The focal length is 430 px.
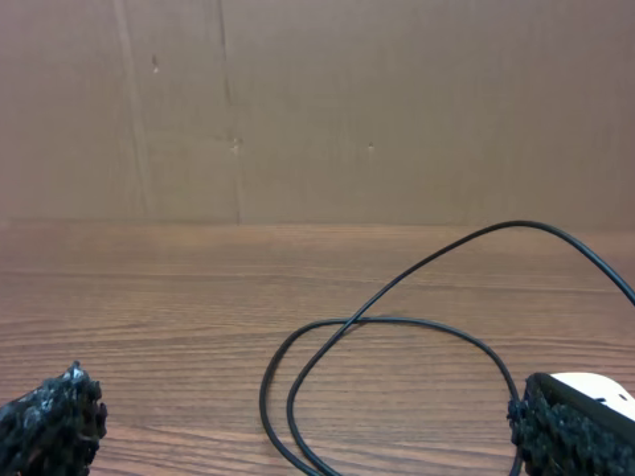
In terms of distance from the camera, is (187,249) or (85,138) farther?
(85,138)

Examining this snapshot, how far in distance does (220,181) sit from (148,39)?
0.211m

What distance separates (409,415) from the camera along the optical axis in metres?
0.320

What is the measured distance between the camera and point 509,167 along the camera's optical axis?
1.928ft

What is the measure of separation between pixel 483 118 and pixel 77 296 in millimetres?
546

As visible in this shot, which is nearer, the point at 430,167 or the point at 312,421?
the point at 312,421

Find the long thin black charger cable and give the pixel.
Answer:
(520,225)

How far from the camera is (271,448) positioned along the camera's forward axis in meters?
0.297

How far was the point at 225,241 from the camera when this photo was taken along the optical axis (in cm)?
60.0

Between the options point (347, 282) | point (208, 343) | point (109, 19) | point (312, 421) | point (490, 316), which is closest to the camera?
point (312, 421)

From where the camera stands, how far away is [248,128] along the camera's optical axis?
60.3 centimetres

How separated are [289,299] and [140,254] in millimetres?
237

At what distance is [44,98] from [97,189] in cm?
14.6

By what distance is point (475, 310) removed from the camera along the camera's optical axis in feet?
1.436

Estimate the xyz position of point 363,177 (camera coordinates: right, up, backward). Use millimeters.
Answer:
(65, 86, -614)

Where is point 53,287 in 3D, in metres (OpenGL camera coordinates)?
(-0.310, -0.058, -0.499)

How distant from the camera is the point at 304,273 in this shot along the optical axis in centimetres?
51.7

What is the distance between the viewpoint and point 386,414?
32.2 cm
